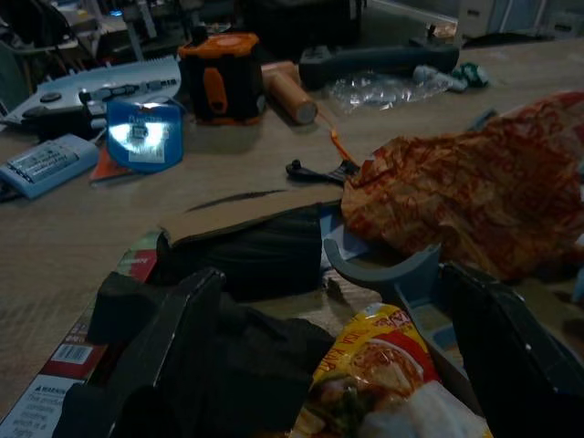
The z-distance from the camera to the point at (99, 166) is 15 inches.
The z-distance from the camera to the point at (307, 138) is 16 inches.
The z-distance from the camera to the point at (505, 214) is 9 inches.
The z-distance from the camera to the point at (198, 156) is 16 inches.
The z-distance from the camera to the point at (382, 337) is 7 inches.
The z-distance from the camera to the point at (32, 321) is 10 inches.
